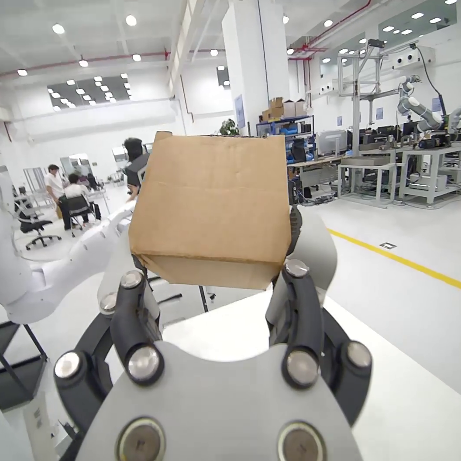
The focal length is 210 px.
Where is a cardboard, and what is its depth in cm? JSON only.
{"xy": [211, 220], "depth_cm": 10.2}
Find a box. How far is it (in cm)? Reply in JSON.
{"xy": [300, 108], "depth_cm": 488.3}
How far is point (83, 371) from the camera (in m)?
0.064
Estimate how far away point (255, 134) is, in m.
4.995
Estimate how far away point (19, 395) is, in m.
1.192
